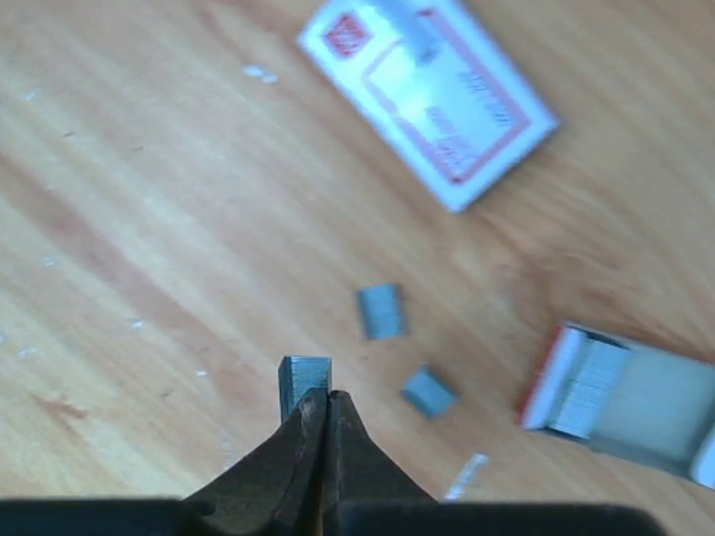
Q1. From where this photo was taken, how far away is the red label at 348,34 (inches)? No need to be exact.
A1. 6 inches

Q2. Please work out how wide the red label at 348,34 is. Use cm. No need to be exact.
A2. 1 centimeter

